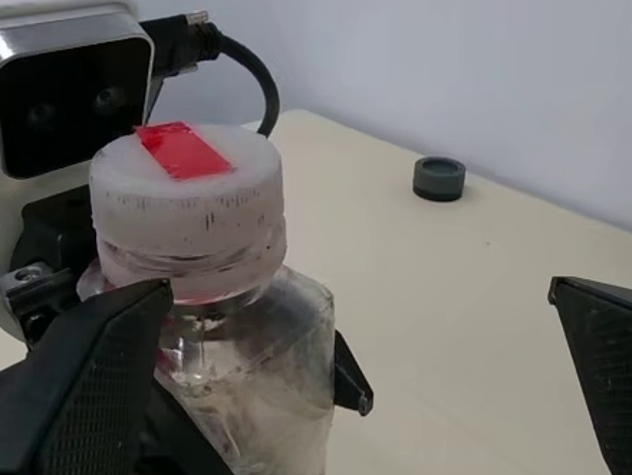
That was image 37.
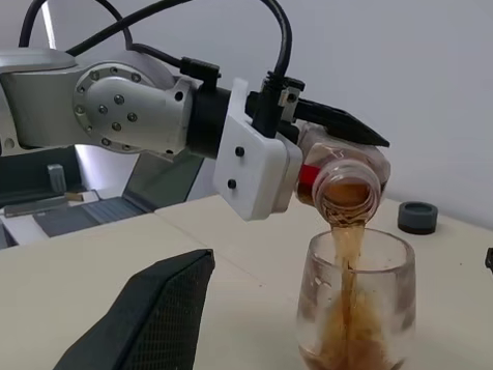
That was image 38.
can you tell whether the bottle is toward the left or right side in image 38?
right

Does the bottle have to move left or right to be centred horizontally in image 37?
right

